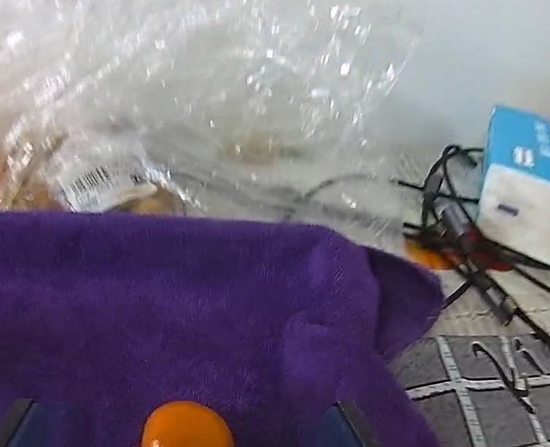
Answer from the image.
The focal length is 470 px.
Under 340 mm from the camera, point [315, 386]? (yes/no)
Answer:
Yes.
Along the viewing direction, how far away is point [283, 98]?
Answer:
305 mm.
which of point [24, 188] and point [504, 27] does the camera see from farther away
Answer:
Point [504, 27].
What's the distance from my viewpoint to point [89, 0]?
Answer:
285 mm.
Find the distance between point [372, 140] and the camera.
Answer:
320 mm.
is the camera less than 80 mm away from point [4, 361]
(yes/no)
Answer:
No.
